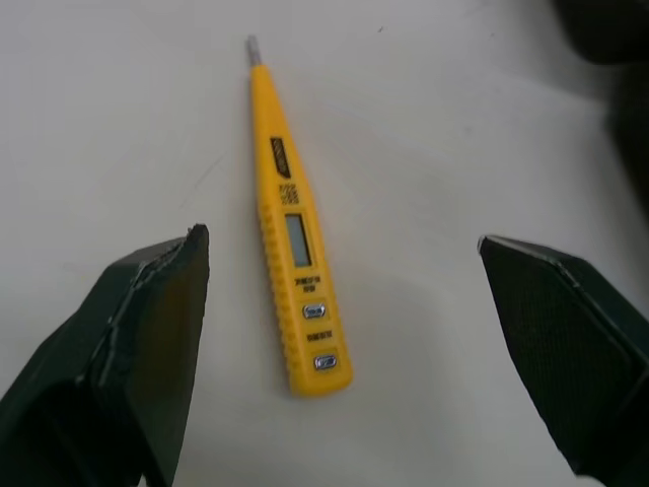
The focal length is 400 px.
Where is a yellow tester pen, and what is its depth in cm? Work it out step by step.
Location: (295, 244)
Edge pixels: (261, 220), (316, 210)
Apparent span = sqrt((316 - 261)**2 + (220 - 210)**2) = 56 px
Real span ~ 2.0 cm
Depth = focal length * real span / apparent span = 400 * 2.0 / 56 = 14.3 cm
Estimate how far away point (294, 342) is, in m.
0.128
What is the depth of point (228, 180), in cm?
15.7
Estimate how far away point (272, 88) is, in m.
0.161
